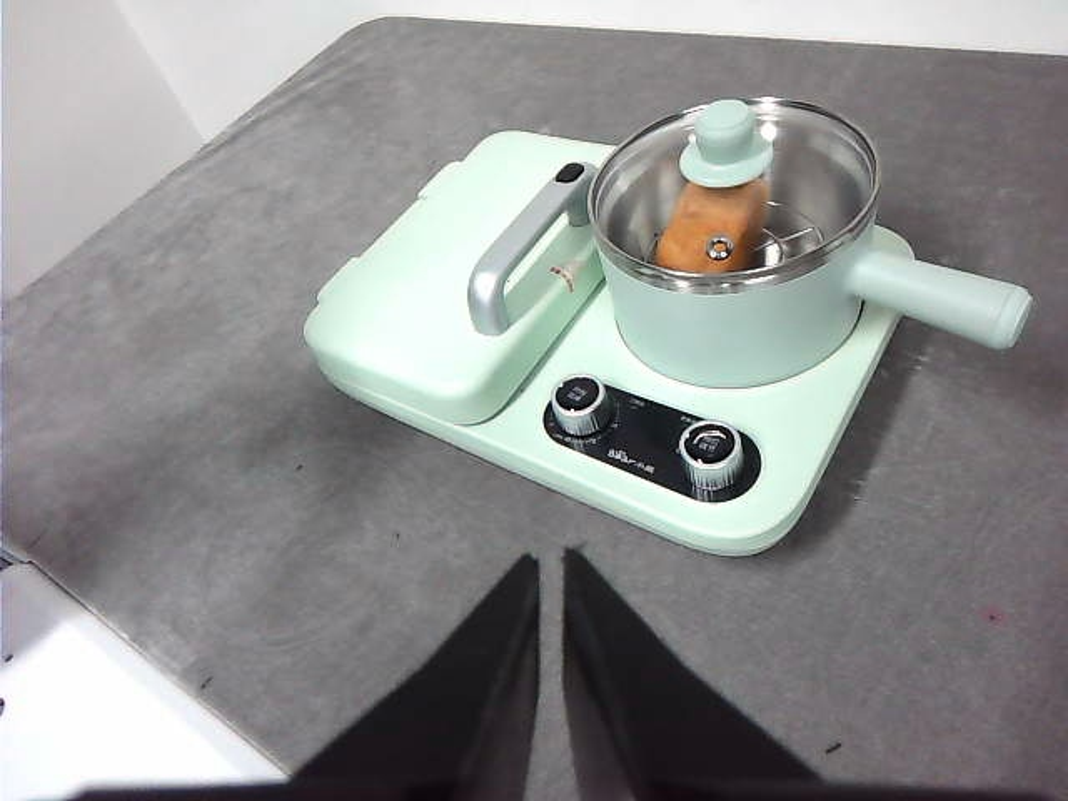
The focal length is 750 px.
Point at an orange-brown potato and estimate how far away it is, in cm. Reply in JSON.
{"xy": [706, 212], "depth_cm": 42.1}
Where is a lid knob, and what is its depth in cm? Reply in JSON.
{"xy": [725, 154], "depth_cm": 39.8}
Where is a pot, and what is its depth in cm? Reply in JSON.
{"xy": [761, 324], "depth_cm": 40.0}
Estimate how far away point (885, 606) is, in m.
0.399
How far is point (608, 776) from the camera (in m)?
0.084
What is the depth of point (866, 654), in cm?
38.6
